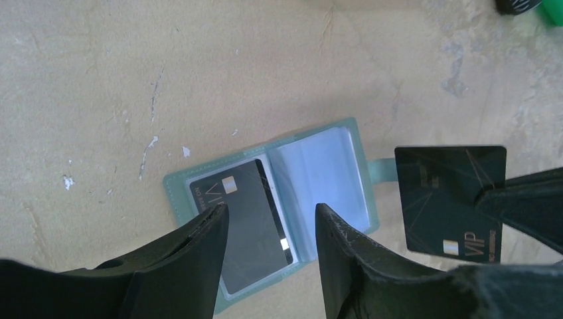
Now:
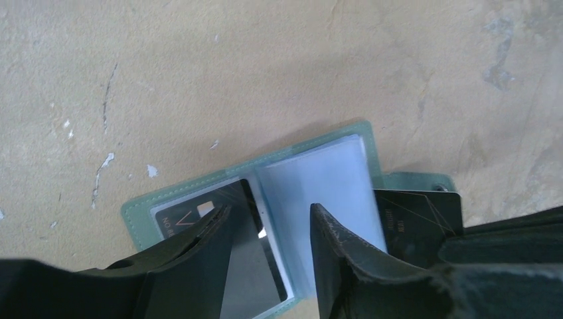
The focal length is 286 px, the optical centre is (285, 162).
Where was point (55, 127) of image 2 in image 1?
[116, 114]
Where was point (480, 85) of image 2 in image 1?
[441, 93]
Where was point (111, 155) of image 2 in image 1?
[156, 137]
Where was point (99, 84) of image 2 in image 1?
[150, 83]
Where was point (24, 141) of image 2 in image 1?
[93, 125]
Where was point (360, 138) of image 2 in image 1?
[348, 131]
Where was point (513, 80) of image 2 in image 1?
[467, 90]
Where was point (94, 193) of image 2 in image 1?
[141, 167]
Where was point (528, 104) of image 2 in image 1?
[480, 109]
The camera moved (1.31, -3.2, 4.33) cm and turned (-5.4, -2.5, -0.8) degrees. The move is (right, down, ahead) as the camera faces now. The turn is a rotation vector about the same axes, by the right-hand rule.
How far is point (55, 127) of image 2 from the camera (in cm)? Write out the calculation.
Match in image 1: (116, 114)
Lens distortion: small
Without the rotation = (116, 114) rotated by (5.4, 2.5, 0.8) degrees = (130, 85)
Parallax in x = 130 − 55 = 75 px
Pixels from centre = 130 − 285 = -155 px
Depth = (focal length × move right − pixels from centre × move ahead) ÷ parallax = (286 × 1.31 − (-155) × 4.33) ÷ 75 = (374.66 − (-671.15)) ÷ 75 = 1045.81 ÷ 75 = 13.9 cm
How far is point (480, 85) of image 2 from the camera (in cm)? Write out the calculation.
Match in image 1: (441, 93)
Lens distortion: small
Without the rotation = (441, 93) rotated by (5.4, 2.5, 0.8) degrees = (464, 64)
Parallax in y = 64 − 85 = -21 px
Pixels from centre = 64 − 162 = -98 px
Depth = (focal length × move down − pixels from centre × move ahead) ÷ parallax = (286 × (-3.2) − (-98) × 4.33) ÷ (-21) = (-915.2 − (-424.34)) ÷ (-21) = -490.86 ÷ (-21) = 23.4 cm
